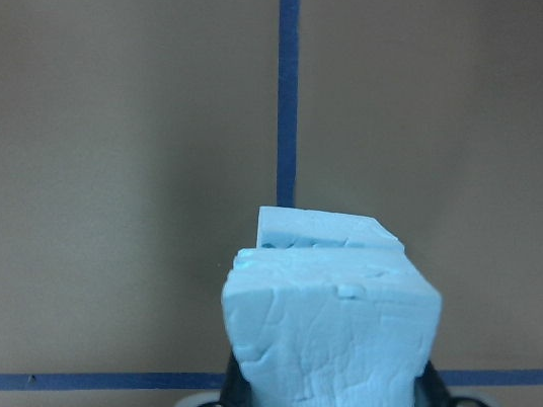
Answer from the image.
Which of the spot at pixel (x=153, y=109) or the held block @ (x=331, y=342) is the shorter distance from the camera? held block @ (x=331, y=342)
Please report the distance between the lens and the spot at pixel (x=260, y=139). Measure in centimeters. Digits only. 24.1
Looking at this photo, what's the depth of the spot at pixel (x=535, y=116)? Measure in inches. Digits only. 9.3
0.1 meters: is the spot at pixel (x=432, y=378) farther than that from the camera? yep
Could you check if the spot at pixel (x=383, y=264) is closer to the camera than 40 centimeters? yep
